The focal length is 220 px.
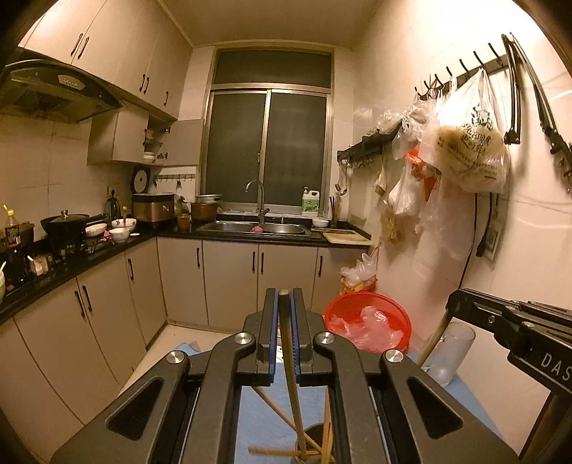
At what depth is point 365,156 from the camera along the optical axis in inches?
54.63

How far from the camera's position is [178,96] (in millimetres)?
1512

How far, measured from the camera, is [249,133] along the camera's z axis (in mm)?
1784

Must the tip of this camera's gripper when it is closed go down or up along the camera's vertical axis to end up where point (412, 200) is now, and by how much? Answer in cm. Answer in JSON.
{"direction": "up", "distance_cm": 18.4}

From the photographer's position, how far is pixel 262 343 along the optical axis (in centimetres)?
7.7

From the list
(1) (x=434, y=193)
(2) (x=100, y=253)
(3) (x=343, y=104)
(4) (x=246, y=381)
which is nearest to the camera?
(4) (x=246, y=381)

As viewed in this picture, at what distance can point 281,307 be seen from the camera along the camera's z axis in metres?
0.11

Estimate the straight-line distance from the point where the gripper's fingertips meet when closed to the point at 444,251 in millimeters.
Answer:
752

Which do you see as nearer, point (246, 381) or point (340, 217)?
point (246, 381)

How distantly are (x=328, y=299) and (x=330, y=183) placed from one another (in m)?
0.95

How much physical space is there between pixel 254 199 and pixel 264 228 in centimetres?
48.5

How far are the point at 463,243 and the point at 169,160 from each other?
211.2cm

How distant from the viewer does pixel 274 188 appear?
6.247ft

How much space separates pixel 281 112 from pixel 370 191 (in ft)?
3.59

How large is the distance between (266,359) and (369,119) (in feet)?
5.43

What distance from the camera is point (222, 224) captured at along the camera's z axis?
1648 mm

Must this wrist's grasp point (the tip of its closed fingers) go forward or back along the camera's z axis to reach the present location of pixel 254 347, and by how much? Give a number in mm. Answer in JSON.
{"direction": "back", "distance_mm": 54}

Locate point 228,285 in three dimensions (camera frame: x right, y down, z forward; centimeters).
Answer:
(-37.2, 31.8, 141.3)

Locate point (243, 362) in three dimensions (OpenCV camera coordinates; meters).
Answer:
(-0.015, 0.046, 0.070)

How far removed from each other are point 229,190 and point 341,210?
1.00 meters

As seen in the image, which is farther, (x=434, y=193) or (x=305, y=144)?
(x=305, y=144)

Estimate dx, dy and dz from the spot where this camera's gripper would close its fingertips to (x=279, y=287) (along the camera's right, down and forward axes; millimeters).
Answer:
(-32, 292, 1287)

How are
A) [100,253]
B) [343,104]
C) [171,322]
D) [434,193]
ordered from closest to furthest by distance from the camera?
[434,193], [100,253], [171,322], [343,104]

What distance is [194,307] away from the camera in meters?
1.46

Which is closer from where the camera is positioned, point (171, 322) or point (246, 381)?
point (246, 381)

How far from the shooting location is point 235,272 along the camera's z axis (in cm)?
138.9

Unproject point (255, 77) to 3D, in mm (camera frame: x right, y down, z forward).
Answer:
(-273, -1510, 1659)
